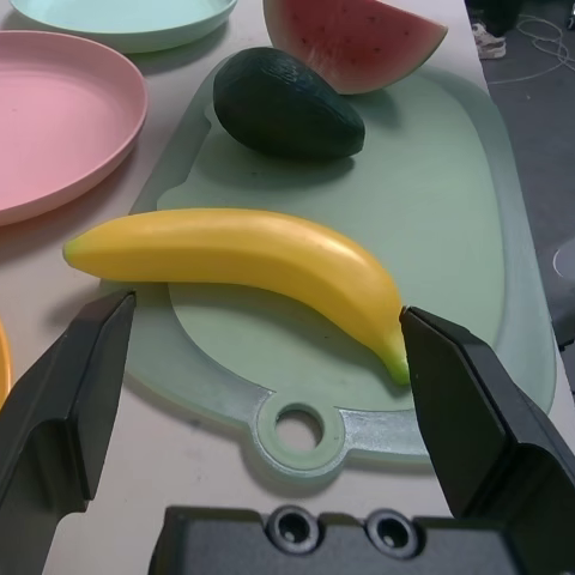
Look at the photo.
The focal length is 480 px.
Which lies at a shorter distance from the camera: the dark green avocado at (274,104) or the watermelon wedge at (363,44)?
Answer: dark green avocado
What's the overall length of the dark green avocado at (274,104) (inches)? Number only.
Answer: 3.5
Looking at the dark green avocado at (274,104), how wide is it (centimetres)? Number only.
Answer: 5.4
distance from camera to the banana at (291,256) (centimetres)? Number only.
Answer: 20.4
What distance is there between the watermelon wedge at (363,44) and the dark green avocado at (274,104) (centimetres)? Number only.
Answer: 10.2
